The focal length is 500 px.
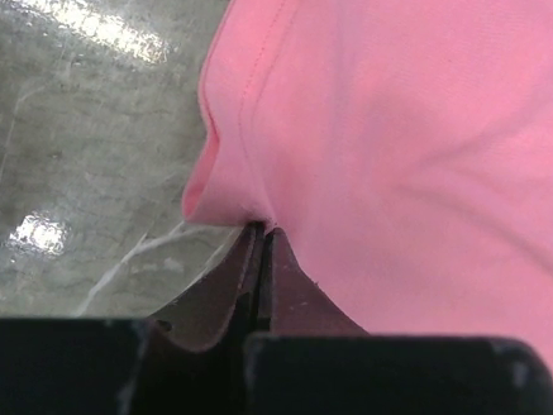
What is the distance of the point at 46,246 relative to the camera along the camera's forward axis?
0.663 feet

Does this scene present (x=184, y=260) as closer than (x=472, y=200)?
Yes

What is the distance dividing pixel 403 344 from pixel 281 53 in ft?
0.622

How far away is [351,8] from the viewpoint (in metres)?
0.214

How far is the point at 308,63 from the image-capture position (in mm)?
212

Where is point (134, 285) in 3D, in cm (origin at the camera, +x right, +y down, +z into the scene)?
(-6.0, 3.3, 21.4)

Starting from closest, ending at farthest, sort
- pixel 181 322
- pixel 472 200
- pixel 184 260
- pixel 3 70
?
pixel 181 322
pixel 3 70
pixel 184 260
pixel 472 200

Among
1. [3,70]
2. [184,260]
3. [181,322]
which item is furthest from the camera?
[184,260]

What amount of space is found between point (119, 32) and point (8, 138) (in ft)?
0.196

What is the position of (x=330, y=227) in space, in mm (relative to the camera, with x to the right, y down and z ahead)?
(25, 9, 228)

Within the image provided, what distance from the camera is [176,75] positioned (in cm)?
20.2

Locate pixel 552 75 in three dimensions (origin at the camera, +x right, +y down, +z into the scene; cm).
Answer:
(14.3, -6.8, 24.8)

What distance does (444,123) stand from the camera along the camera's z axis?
0.236 meters

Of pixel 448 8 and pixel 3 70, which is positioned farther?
pixel 448 8

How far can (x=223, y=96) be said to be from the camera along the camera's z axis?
201 millimetres

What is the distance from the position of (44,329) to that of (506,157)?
0.839 feet

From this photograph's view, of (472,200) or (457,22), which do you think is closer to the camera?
(457,22)

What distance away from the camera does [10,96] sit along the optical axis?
0.188 metres

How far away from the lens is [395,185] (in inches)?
9.26

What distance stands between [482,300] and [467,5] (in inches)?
5.92

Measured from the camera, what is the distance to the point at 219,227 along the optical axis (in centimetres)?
21.9

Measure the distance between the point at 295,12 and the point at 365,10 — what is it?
1.30 inches

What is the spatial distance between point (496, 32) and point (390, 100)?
0.067 metres
